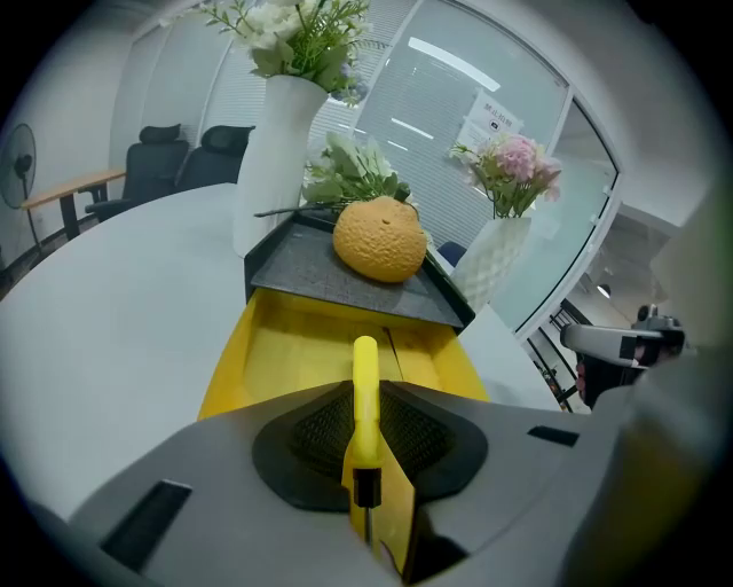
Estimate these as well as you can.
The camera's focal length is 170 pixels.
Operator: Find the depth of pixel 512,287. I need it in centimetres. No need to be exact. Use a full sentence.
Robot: Relative to the camera, pixel 512,287 sits at a depth of 144 cm.
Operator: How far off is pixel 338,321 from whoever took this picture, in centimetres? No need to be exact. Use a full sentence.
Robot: From the viewpoint of this photo, pixel 338,321 is 18 cm away.
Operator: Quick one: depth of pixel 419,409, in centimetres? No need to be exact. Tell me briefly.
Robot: The range from the camera to pixel 419,409 is 7 cm.
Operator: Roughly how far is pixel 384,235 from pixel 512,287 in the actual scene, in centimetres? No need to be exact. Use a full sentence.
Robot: The real-world distance between pixel 384,235 and pixel 512,287 is approximately 197 cm.
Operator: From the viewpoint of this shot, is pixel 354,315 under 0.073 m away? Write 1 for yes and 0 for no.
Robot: 0
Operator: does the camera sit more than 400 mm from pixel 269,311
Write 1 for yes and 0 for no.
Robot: 0
